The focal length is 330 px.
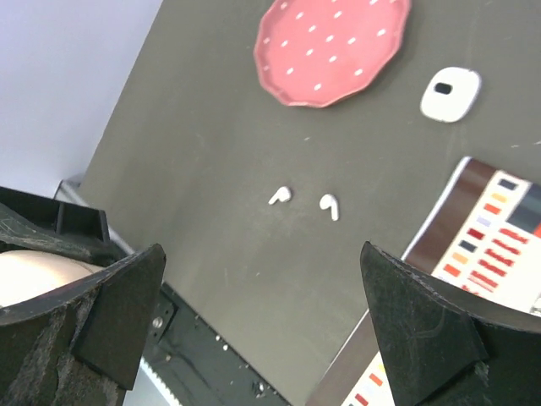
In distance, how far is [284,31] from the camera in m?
0.451

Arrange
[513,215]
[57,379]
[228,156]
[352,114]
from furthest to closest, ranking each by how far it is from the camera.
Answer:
[228,156], [352,114], [513,215], [57,379]

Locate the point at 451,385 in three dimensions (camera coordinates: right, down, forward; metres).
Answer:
(0.043, 0.042, 0.077)

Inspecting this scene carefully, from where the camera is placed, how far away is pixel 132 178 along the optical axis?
1.896ft

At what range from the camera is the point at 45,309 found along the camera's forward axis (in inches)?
2.99

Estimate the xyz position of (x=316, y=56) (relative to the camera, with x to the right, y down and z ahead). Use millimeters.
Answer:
(59, -192, 423)

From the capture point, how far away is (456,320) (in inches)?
2.96

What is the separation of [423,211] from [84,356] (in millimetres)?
337

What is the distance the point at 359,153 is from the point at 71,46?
0.537 metres

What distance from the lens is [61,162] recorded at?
65.7cm

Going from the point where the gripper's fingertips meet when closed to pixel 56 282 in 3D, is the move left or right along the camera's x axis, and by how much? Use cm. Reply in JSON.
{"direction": "left", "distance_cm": 7.7}

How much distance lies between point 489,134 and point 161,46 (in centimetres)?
53.4

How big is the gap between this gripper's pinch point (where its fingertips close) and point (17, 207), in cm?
14.3

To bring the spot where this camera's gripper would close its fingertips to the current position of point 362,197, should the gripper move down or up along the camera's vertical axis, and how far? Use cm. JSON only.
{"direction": "up", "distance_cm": 3.0}

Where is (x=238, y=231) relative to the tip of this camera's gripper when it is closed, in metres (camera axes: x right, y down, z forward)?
(-0.040, 0.015, 0.307)

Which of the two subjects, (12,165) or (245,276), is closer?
(245,276)

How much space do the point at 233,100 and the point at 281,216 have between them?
195 mm

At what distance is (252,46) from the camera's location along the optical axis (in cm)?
48.7

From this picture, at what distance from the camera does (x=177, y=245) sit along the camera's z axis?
1.665ft

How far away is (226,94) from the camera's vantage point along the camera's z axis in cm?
49.9

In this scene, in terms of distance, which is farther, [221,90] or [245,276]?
[221,90]

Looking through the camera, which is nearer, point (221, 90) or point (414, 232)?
point (414, 232)

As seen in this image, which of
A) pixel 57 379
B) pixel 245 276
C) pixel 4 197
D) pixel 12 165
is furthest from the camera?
pixel 12 165

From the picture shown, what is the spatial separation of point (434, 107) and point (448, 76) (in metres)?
0.033

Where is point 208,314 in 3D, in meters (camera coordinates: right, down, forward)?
(-0.087, 0.152, 0.463)

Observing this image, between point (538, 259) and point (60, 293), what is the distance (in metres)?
0.361

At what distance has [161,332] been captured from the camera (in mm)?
489
